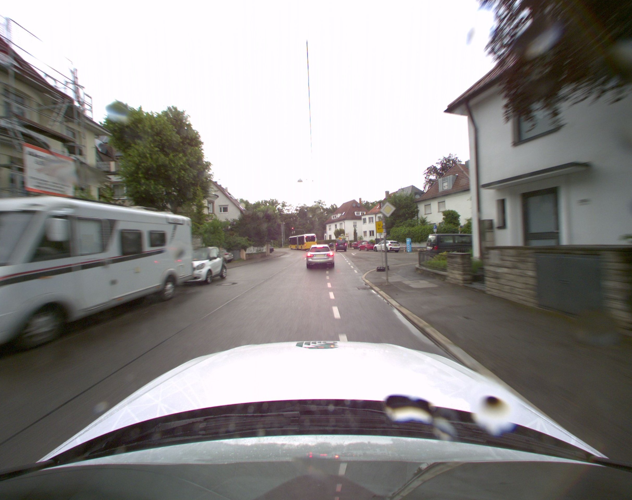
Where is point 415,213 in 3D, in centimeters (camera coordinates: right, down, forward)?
(1550, -570, 3973)

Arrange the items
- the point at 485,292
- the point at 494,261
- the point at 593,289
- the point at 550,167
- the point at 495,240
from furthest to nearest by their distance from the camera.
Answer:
the point at 495,240 → the point at 550,167 → the point at 485,292 → the point at 494,261 → the point at 593,289

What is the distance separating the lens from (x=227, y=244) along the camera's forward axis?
29104mm

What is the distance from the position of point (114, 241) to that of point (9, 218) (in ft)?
5.17

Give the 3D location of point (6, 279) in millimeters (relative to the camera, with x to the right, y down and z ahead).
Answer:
(-4479, 424, 3621)

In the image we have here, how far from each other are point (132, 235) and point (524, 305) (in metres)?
9.05

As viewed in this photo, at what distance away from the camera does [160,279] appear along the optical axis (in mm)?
7101

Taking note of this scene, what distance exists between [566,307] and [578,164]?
14.3ft

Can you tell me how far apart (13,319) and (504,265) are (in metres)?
9.17

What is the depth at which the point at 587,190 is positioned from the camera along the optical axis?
6.65m

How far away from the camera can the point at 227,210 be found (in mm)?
44387

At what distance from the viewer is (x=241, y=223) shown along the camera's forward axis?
105 feet

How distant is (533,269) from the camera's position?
17.2 ft

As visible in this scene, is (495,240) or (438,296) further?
(495,240)

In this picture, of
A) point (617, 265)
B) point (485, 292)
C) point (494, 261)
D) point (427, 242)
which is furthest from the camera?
point (427, 242)

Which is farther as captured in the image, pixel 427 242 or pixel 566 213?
pixel 427 242

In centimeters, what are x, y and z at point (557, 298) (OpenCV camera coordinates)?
(443, 88, 471)

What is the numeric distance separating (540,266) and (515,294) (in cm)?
101

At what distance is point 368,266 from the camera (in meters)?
16.3

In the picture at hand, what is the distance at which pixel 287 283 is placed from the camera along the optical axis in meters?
10.4

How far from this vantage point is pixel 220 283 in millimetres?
11067

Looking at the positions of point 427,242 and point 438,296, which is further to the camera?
point 427,242

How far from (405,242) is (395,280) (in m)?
29.6
